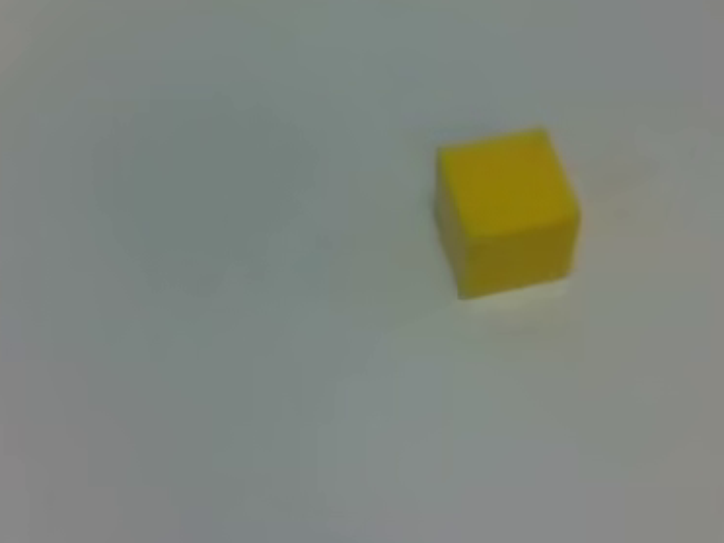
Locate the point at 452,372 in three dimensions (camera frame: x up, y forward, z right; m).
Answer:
(-0.032, 0.380, 0.029)

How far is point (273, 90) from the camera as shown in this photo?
45.7 centimetres

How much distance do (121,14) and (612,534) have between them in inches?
11.17

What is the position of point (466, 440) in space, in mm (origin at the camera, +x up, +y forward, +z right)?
(-52, 366, 32)

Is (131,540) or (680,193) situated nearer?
(131,540)

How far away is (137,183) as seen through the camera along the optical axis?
1.402 feet

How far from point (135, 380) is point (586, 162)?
0.596 ft

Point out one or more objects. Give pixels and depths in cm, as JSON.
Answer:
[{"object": "yellow cube", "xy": [506, 213], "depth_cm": 36.9}]

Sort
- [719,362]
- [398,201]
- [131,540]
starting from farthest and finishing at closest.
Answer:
[398,201]
[719,362]
[131,540]

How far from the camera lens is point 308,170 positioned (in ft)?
1.42

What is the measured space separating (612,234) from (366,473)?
12.7cm

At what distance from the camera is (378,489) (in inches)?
14.02

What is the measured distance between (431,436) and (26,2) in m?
0.26

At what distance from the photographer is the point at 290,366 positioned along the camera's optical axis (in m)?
0.38

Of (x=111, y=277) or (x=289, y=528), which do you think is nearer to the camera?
(x=289, y=528)

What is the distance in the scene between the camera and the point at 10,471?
0.36 meters

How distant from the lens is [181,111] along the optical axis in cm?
44.9

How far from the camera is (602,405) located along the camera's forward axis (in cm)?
37.4
